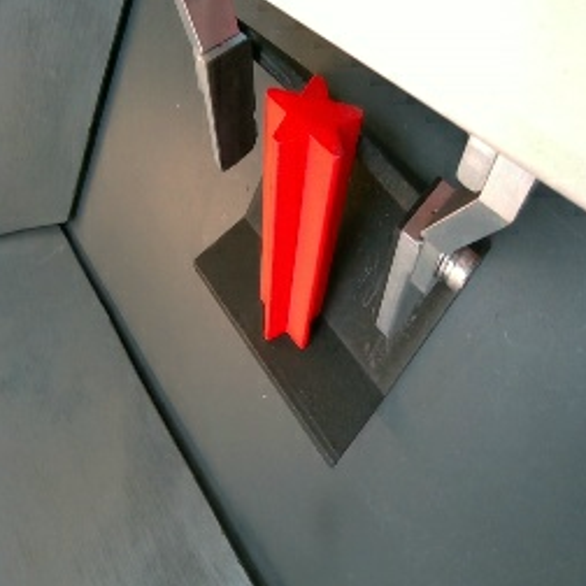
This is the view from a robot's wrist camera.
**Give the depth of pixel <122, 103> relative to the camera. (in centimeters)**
30 cm

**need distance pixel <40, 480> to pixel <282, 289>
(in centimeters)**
24 cm

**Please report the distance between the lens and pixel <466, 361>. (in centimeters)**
18 cm

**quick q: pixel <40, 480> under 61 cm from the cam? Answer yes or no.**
yes

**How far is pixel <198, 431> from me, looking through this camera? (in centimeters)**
28 cm

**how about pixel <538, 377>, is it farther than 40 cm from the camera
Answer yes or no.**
no

